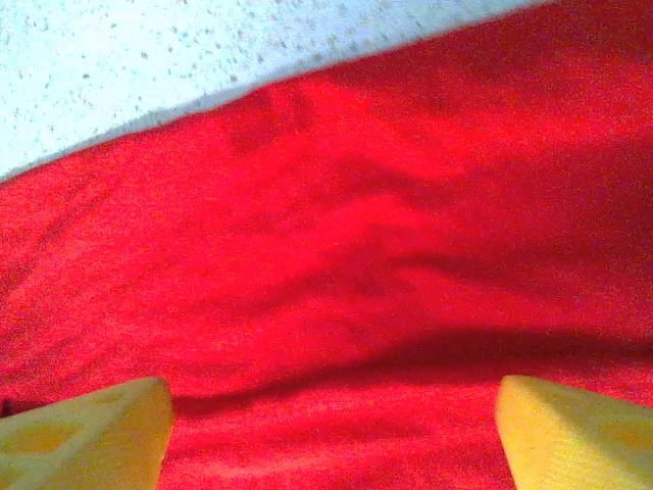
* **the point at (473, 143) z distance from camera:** 14.6 cm
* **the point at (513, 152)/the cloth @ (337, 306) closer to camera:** the point at (513, 152)
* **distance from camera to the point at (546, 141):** 13.7 cm
